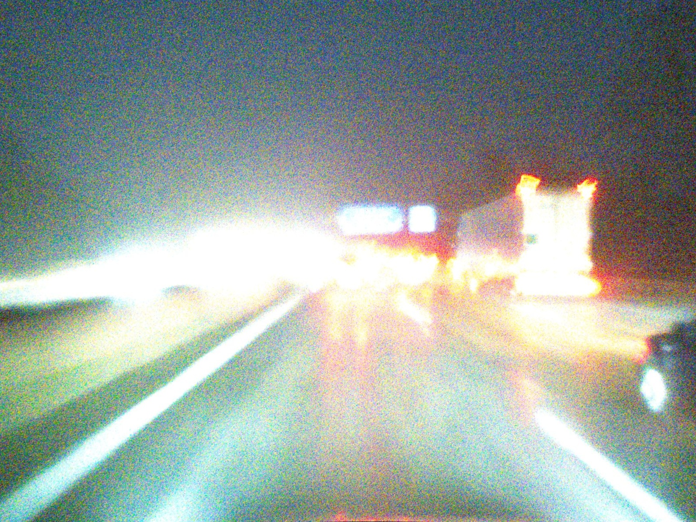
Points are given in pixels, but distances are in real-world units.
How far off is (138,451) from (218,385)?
2.98 meters

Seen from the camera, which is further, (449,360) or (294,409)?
(449,360)

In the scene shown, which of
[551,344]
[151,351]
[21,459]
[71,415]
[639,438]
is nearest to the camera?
[21,459]

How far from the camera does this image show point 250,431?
20.8ft

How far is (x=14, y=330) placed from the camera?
265 inches

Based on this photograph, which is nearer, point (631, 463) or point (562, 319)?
point (631, 463)

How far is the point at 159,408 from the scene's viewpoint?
7.29 meters

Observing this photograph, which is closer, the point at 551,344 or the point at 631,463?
the point at 631,463

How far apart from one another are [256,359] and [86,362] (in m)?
2.89

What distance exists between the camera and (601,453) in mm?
5638

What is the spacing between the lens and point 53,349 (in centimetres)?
752

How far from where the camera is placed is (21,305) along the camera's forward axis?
9.40 m

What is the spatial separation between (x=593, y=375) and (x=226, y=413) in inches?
197

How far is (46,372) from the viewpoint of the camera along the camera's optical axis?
7.21 metres

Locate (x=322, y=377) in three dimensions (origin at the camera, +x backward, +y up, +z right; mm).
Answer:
(-8964, -1416, -315)

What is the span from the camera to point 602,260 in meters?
24.9

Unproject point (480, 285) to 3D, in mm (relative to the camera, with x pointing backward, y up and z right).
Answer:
(-35744, -1203, 6808)

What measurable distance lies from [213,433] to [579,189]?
21.3 m

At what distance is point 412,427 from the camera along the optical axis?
21.4 feet

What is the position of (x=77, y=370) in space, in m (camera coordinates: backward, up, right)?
(-7.93, -1.17, -3.01)

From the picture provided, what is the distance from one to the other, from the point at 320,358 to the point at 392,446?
5180mm

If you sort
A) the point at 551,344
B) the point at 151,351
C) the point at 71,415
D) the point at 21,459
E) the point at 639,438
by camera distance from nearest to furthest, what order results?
the point at 21,459 → the point at 639,438 → the point at 71,415 → the point at 151,351 → the point at 551,344

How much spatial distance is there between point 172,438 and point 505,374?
492 centimetres
